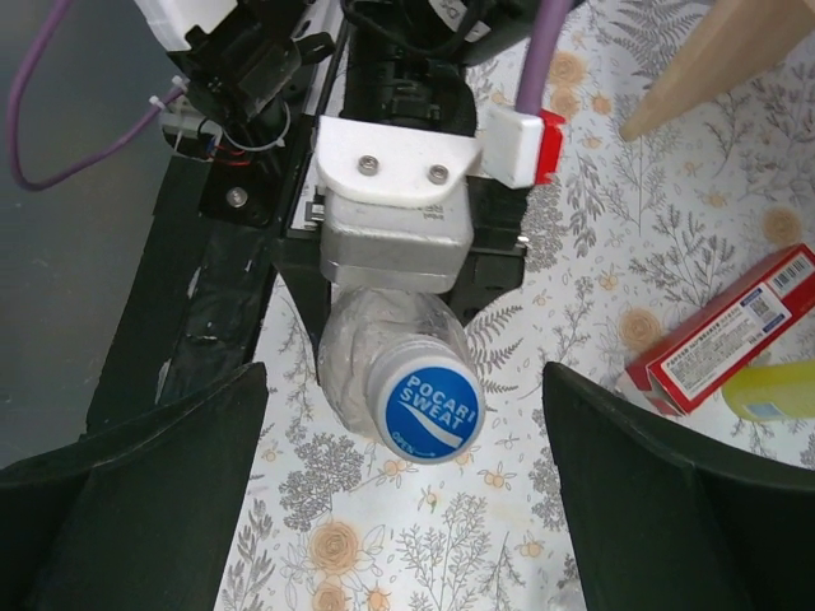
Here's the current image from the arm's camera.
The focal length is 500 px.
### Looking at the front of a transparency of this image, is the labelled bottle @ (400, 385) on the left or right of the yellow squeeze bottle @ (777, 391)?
left

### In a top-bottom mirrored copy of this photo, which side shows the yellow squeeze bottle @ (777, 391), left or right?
right

